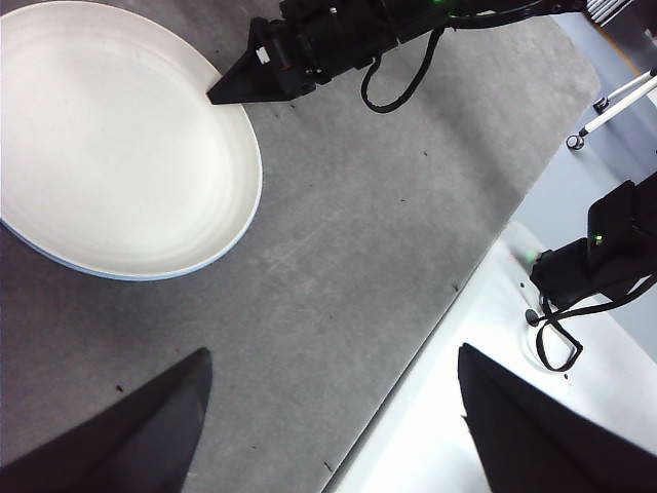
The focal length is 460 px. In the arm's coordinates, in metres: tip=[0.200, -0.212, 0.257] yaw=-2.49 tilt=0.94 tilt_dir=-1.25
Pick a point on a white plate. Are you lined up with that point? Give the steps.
White plate: at (114, 144)
Going straight down, the gripper lands at: (193, 451)
Gap right in the image ≈ -0.089 m
Gap up in the image ≈ 0.186 m
Image right, in the arm's axes = (cos(yaw), sin(yaw)) = (cos(-2.49), sin(-2.49)) = (-0.795, -0.606)
Image up, in the arm's axes = (-sin(yaw), cos(yaw)) = (0.606, -0.795)
Move = gap right · image right + gap up · image up = -0.089 · (-0.795, -0.606) + 0.186 · (0.606, -0.795) = (0.183, -0.094) m
Goal = tip + move = (0.200, -0.212) + (0.183, -0.094) = (0.383, -0.306) m
Distance to move = √(0.183² + (-0.094)²) = 0.206 m
Lined up (within 0.02 m)? 0.206 ≥ 0.02, so no
